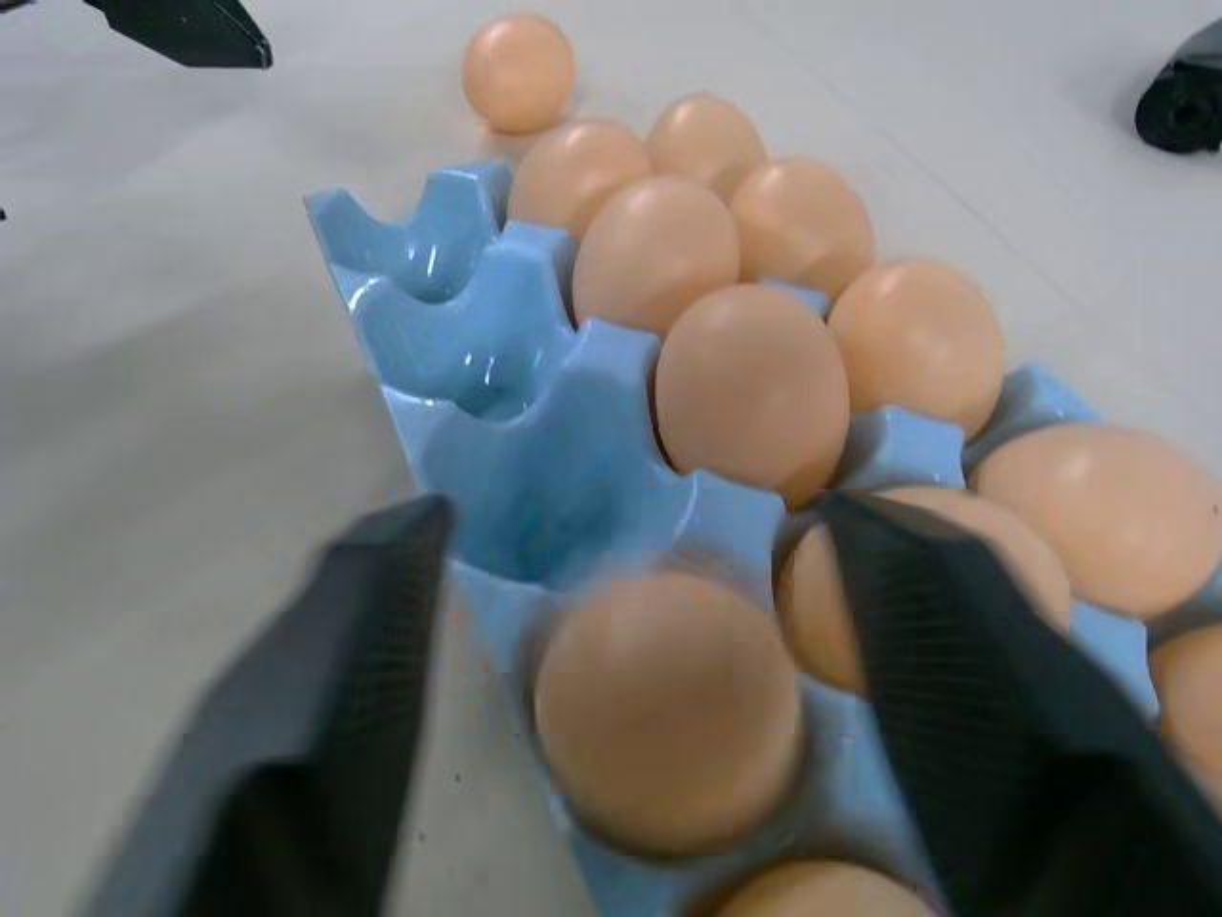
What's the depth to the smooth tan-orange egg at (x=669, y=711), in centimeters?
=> The range from the camera to the smooth tan-orange egg at (x=669, y=711) is 9.9 cm.
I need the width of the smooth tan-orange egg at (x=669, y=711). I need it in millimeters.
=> Edge to edge, the smooth tan-orange egg at (x=669, y=711) spans 36 mm.
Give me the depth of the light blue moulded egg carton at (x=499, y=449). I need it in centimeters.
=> The light blue moulded egg carton at (x=499, y=449) is at a depth of 15.5 cm.
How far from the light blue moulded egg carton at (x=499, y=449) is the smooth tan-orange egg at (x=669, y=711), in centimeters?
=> Straight-line distance, the smooth tan-orange egg at (x=669, y=711) to the light blue moulded egg carton at (x=499, y=449): 7.2 cm.
